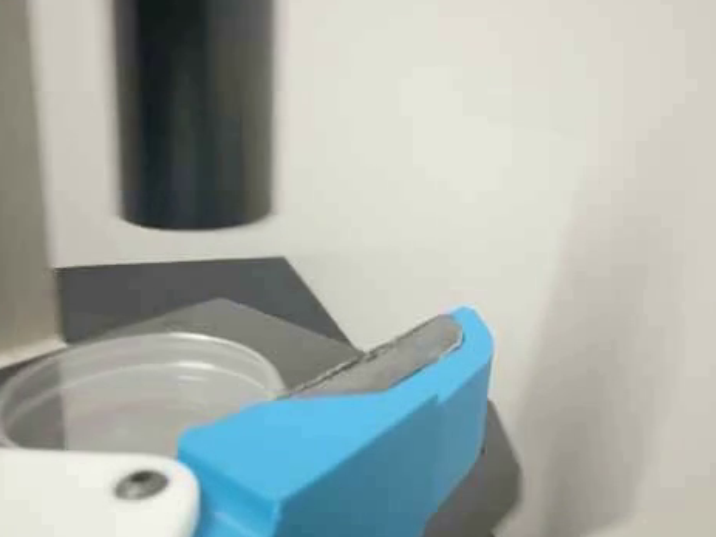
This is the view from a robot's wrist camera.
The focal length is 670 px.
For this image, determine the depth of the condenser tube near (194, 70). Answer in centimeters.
Estimated at 17.5 centimeters.
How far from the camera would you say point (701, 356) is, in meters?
Somewhere near 0.296 meters.
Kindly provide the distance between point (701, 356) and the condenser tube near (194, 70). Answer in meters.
Roughly 0.246 meters.
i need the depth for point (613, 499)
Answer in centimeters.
Its depth is about 34.0 centimeters.
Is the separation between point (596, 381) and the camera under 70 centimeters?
yes
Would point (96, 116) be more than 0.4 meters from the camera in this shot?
yes
